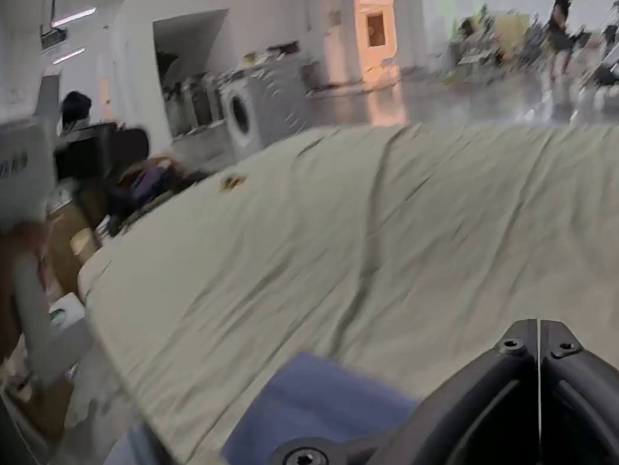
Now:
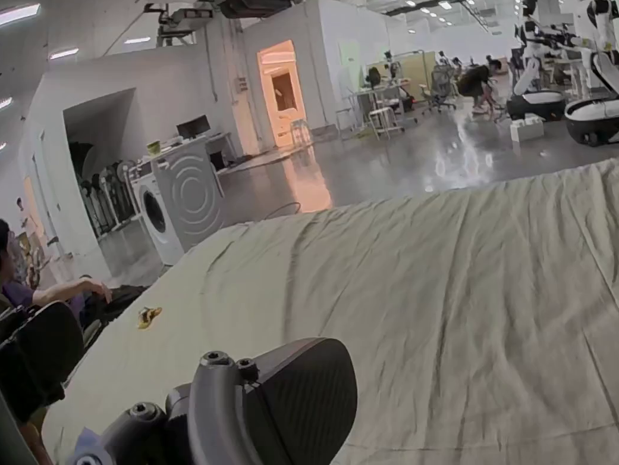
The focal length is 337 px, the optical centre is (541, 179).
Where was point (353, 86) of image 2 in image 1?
[446, 34]
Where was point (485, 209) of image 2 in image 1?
[567, 139]
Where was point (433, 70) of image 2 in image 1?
[526, 31]
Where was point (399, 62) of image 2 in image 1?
[494, 18]
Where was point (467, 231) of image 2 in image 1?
[548, 151]
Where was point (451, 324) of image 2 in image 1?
[525, 207]
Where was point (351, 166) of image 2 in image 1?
[434, 107]
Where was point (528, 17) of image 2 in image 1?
out of view
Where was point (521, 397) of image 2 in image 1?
[576, 262]
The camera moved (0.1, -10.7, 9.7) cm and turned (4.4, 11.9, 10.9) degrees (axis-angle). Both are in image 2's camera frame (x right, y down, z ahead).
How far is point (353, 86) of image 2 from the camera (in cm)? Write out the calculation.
Match in image 1: (446, 34)
Lens distortion: too large to triangulate
Estimated depth ≈ 624.0 cm
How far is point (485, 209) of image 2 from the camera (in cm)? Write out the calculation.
Match in image 1: (567, 139)
Lens distortion: small
With the camera's turn undone = (567, 139) rotated by (-4.4, -11.9, -10.9) degrees = (492, 167)
Shift in y = 167 − 209 = -42 px
Pixels from centre = 167 − 179 = -12 px
Depth = (focal length × move down − pixels from centre × move ahead) ÷ shift = (337 × (-10.7) − (-12) × 9.7) ÷ (-42) = (-3605.9 − (-116.4)) ÷ (-42) = -3489.5 ÷ (-42) = 83.1 cm
